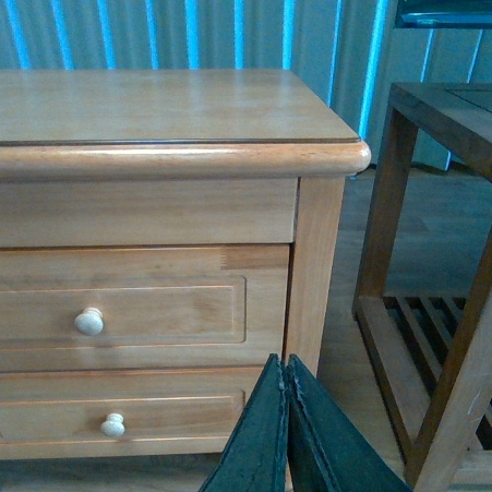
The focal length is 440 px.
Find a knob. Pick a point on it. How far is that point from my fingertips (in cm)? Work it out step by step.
Where the fingertips would meet: at (272, 364), depth ≈ 10.0 cm
Knob: at (90, 321), depth ≈ 39.4 cm
Forward = object depth - fingertip depth = 39.4 - 10.0 = 29.4 cm
Right of the fingertips ≈ -14.2 cm
Down from the fingertips ≈ 2.7 cm
Distance = sqrt(forward^2 + right^2 + down^2) = sqrt(29.4^2 + (-14.2)^2 + 2.7^2) = 32.8 cm
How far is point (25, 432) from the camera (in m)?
0.498
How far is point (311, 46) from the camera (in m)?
1.338
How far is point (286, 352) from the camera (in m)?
0.449
